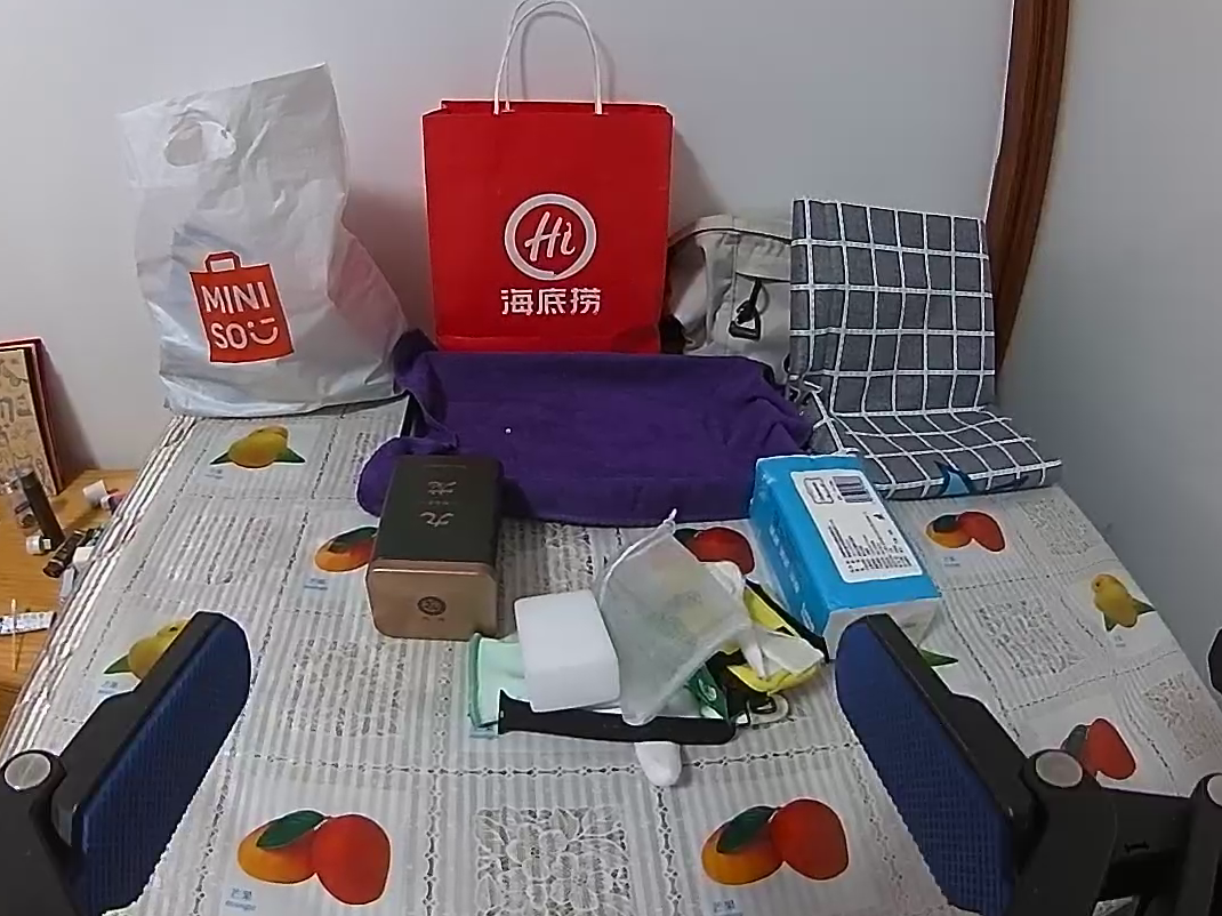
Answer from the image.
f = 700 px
Question: In the picture, if the blue tissue pack slid a little to the right, would the sideways gap between the blue tissue pack and the white block at <571, 669> widen?
Answer: yes

Question: Which way does the white block at <571, 669> slide in the picture if it's pulled away from the blue tissue pack, left or right?
Answer: left

